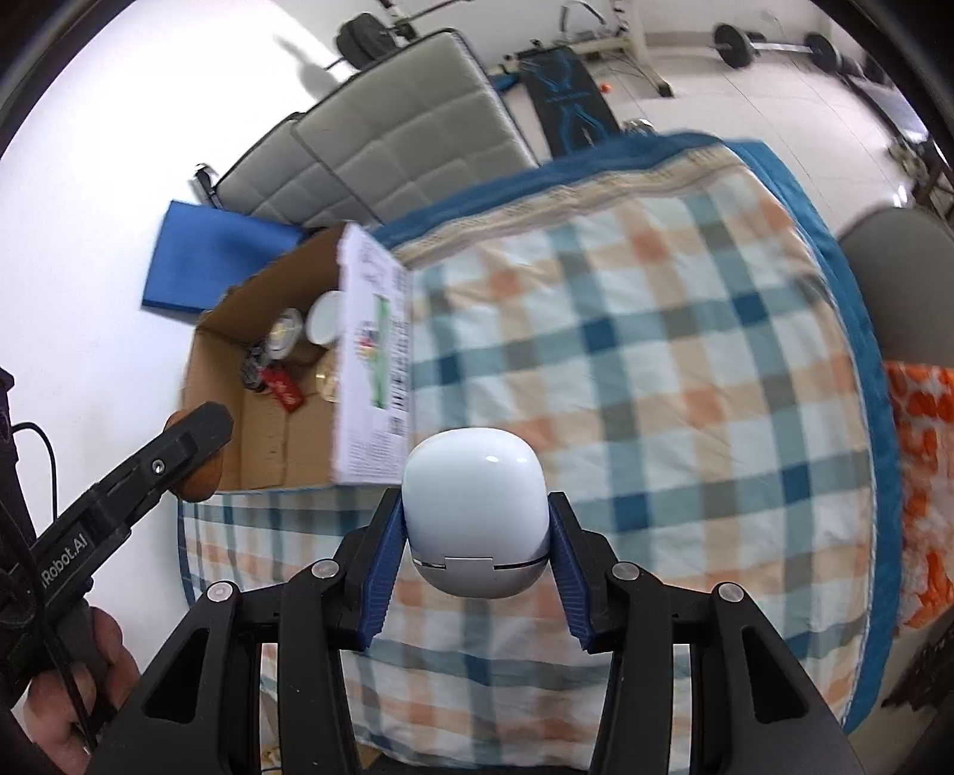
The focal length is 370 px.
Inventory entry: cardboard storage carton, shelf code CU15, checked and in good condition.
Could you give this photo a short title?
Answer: Gripper Above a Checked Cloth
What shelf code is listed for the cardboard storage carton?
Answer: The listed shelf code is CU15.
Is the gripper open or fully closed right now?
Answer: It is partly open, with its jaws holding a rounded white object.
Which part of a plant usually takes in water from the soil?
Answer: The roots
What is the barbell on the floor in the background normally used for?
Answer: It is normally used for lifting weights to build strength.
What would you say the width of the white egg-shaped case near (475, 518) is? Use m. No need to be exact.
Answer: approx. 0.04 meters
